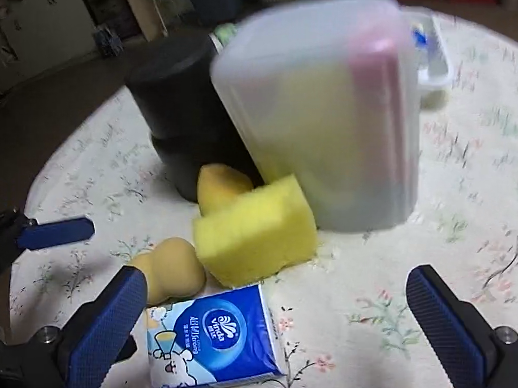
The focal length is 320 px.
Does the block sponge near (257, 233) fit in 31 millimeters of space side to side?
No
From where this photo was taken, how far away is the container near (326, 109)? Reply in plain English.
Close to 141 millimeters.
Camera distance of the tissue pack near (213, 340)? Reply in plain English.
148 millimeters from the camera.
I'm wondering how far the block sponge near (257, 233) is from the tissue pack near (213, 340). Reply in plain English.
Close to 63 millimeters.
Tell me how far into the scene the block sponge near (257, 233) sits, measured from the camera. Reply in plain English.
I'd estimate 158 millimeters.
